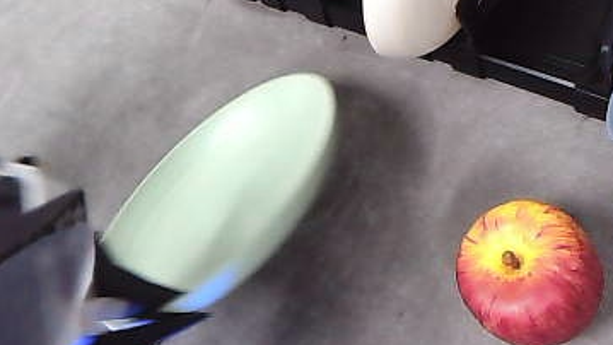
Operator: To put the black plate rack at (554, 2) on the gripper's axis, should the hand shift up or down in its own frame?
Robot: Down
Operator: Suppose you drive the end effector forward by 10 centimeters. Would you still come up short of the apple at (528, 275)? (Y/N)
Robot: Y
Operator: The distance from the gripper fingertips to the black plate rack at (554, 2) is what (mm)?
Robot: Around 408 millimeters
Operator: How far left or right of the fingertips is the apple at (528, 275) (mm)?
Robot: Right 80 millimeters
